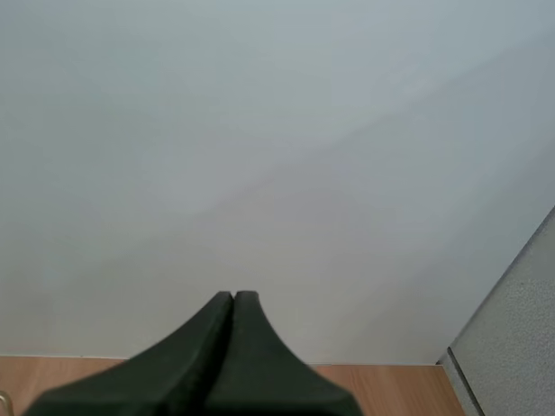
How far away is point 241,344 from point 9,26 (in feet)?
1.06

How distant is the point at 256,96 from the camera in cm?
31.6

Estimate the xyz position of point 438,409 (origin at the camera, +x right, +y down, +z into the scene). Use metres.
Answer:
(0.262, 0.328, 0.561)

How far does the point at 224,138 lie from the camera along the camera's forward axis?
33.8cm

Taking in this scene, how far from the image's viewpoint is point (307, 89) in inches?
12.46

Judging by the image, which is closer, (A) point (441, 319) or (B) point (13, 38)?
(B) point (13, 38)

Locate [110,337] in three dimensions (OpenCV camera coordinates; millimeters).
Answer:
(-255, 197, 526)

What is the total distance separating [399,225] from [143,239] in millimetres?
307

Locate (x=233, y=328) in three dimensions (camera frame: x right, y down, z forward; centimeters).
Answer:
(-1.1, 3.1, 8.9)

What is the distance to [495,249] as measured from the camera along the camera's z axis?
46.3 cm

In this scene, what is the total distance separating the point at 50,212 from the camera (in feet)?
1.23

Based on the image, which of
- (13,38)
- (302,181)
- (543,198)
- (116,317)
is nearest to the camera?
(13,38)

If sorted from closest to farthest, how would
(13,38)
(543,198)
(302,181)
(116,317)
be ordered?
(13,38) < (302,181) < (543,198) < (116,317)

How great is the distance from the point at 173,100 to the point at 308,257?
0.814ft

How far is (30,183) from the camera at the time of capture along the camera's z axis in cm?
35.1

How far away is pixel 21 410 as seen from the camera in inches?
18.93

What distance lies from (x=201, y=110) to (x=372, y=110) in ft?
0.53

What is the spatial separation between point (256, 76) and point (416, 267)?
0.33 metres

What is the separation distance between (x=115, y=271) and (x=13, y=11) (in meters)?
0.29

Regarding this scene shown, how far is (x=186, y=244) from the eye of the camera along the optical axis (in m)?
0.42

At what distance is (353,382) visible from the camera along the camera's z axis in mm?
581

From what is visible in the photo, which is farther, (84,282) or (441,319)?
(441,319)

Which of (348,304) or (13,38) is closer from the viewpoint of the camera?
(13,38)
